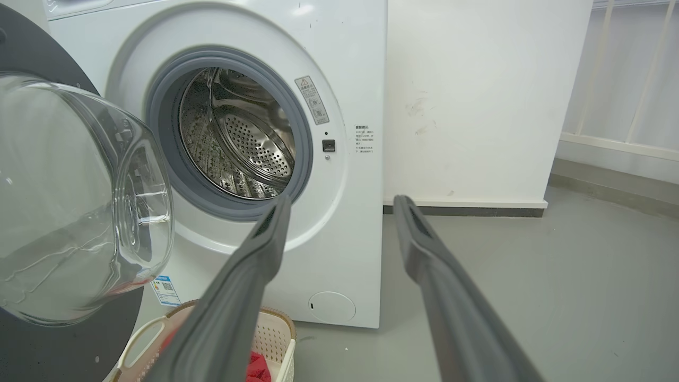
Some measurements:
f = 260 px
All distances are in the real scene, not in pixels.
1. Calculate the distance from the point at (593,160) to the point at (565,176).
19.9 centimeters
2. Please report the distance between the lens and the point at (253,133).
87.9 centimeters
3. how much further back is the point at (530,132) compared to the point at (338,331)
28.3 centimeters
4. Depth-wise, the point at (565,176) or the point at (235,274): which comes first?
the point at (235,274)
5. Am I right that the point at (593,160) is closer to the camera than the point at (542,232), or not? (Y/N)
N
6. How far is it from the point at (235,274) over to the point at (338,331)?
68.5 centimeters
